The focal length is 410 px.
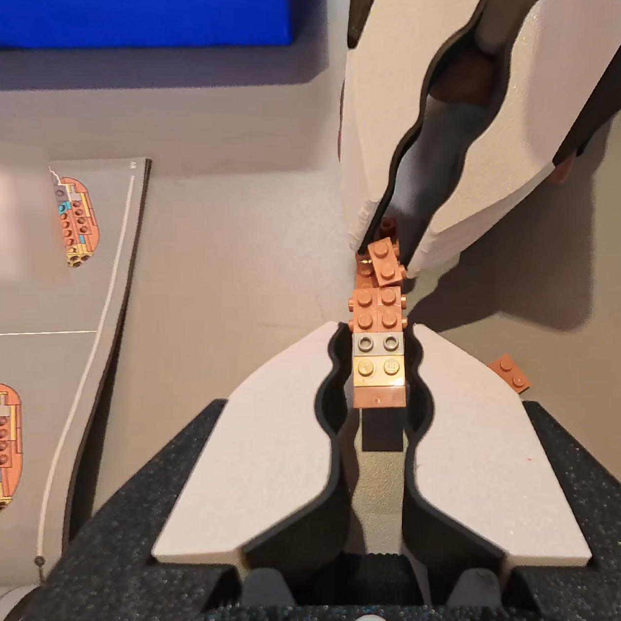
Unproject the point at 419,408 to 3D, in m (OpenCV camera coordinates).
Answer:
(0.027, 0.024, 0.092)

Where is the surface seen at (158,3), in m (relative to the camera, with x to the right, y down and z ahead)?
(-0.071, -0.151, 0.246)

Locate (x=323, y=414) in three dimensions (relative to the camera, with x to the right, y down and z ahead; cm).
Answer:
(0.4, 2.5, 9.3)

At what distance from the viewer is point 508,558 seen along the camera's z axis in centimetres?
5.3

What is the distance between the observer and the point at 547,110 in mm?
115

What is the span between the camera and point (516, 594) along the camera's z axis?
0.051 meters

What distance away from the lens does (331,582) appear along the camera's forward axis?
13.0 centimetres

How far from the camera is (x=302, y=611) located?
0.048m

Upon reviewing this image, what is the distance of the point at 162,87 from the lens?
10.02 inches

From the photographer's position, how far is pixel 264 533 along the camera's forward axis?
62mm

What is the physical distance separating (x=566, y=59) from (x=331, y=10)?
0.199m

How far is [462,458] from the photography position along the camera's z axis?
71mm

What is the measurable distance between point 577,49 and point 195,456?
0.463ft

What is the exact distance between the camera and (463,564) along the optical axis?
0.191ft
